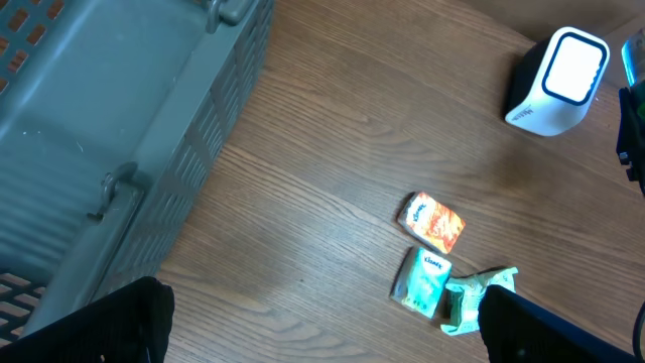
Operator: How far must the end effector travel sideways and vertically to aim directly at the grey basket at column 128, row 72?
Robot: left 9.3 inches, up 0.8 inches
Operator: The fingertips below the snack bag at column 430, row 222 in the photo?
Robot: yes
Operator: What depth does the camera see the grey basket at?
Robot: about 15.5 inches
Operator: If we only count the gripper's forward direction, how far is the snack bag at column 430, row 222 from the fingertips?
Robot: about 11.3 inches
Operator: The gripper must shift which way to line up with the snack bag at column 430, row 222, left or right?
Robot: right
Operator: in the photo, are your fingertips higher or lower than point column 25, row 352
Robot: higher
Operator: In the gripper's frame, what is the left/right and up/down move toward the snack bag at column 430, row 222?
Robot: right 5.4 inches, down 6.3 inches
